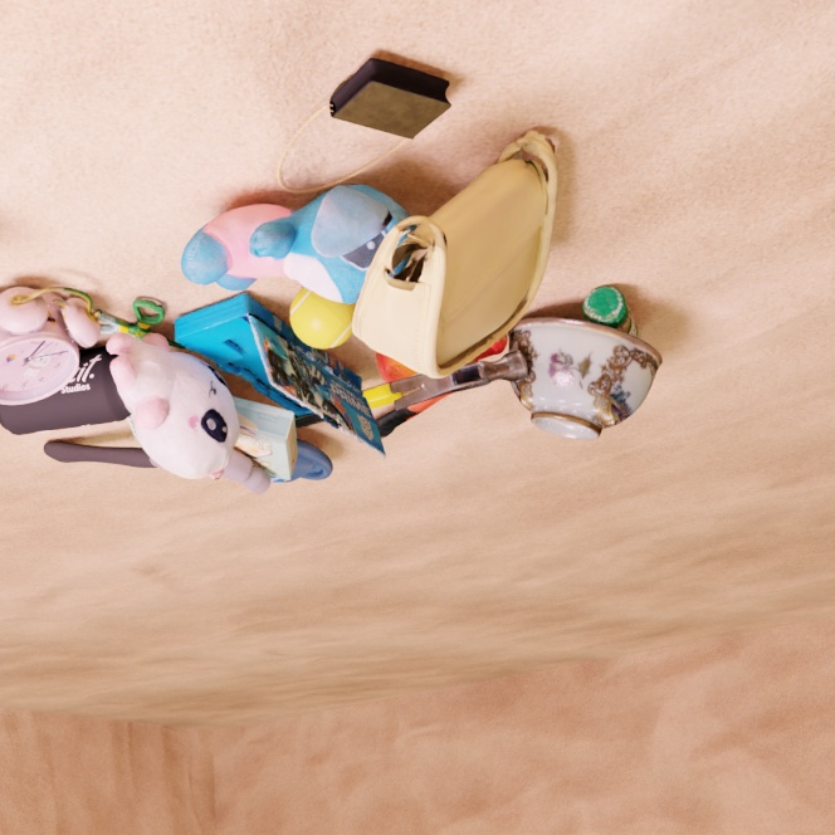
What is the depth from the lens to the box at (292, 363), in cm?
120.7
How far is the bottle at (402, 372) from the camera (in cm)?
121.1
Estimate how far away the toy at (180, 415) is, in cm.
116.0
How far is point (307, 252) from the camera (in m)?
0.93
